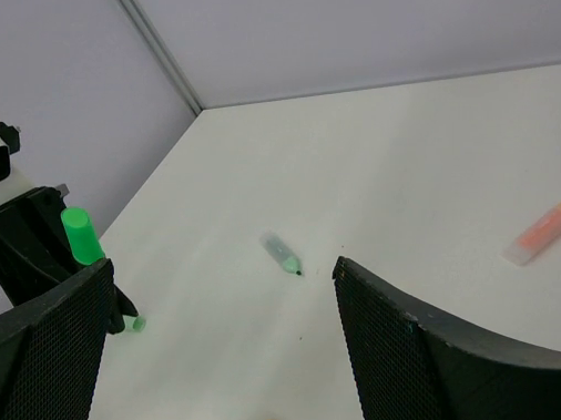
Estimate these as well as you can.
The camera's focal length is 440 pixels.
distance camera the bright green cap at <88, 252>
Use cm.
27.4 centimeters
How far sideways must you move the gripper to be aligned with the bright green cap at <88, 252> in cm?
left: 8.6 centimeters
